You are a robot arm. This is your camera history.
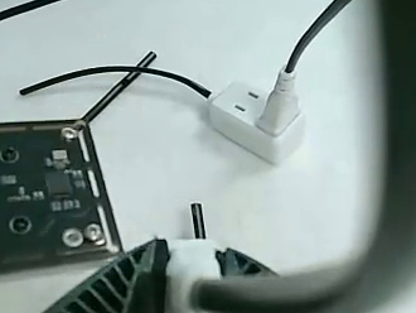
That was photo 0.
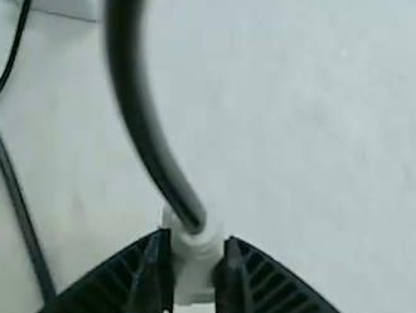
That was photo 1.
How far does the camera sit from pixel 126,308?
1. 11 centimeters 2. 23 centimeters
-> 1.
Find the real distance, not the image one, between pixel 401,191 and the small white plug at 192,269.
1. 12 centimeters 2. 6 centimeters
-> 1.
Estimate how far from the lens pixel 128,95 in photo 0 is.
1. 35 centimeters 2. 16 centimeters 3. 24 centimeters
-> 1.
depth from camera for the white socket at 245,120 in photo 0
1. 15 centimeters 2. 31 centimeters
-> 2.
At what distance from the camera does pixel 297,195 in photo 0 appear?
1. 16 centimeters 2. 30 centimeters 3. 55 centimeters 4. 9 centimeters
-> 2.
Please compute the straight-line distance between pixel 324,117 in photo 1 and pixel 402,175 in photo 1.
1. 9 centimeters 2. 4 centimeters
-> 2.
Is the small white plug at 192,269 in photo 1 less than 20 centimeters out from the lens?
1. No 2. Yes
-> 2.
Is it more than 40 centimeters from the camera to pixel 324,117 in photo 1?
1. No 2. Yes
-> 1.
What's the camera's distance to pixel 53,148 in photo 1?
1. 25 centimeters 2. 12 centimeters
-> 1.
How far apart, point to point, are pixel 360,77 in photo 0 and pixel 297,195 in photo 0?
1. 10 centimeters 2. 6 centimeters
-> 1.
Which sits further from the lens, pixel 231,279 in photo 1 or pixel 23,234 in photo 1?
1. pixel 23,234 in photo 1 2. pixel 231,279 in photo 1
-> 1.
